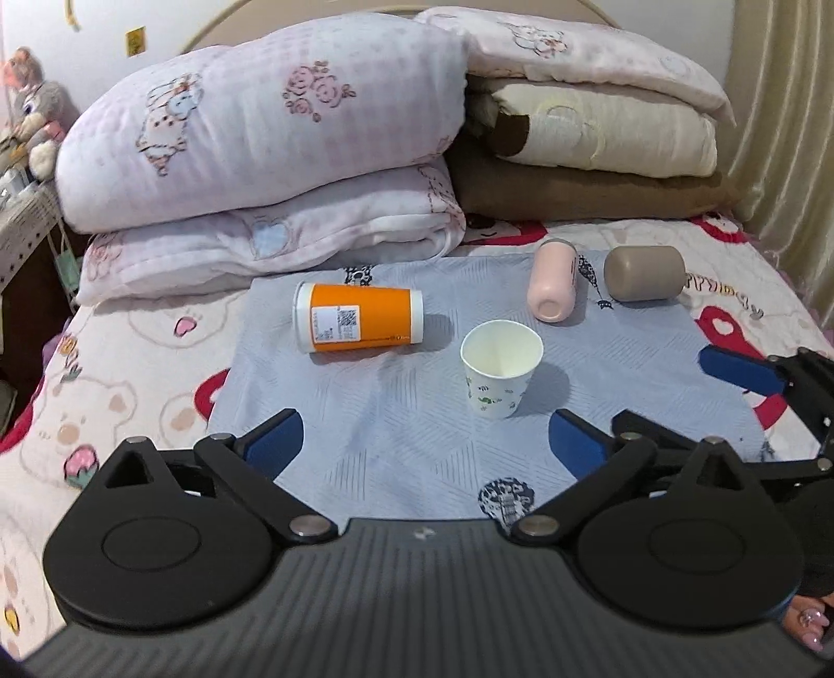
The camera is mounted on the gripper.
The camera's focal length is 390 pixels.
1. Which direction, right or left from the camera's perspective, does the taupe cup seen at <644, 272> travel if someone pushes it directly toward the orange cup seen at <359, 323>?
Left.
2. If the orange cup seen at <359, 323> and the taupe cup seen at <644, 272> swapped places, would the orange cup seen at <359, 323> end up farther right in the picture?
Yes.
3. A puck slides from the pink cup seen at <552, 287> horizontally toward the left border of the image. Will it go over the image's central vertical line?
Yes.
